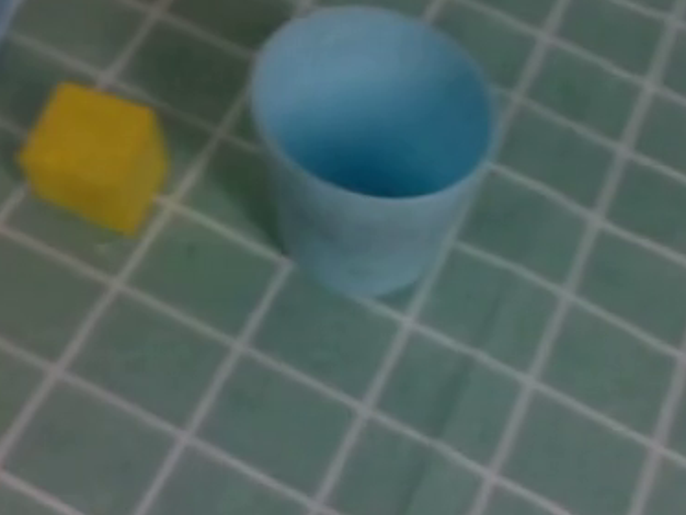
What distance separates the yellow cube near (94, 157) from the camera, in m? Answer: I'd estimate 0.379 meters.
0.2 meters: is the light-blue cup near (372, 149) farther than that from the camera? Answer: yes
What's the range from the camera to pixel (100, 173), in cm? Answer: 37.6 centimeters, roughly.
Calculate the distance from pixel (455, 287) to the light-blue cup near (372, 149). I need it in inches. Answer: The distance is about 2.4 inches.
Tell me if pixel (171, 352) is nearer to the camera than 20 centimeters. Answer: no
